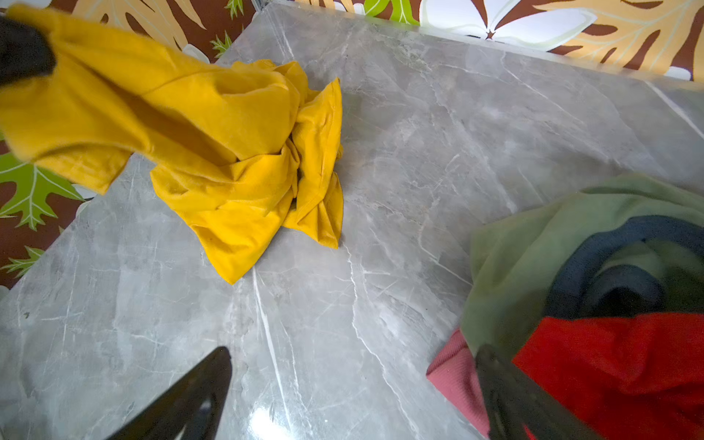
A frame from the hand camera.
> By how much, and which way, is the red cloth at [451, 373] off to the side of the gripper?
0.08 m to the right
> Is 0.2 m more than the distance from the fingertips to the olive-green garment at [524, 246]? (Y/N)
Y
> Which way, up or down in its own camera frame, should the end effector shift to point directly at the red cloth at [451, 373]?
down
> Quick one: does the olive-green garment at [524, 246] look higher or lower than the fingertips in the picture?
higher
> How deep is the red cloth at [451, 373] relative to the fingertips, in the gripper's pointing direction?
roughly 0.06 m
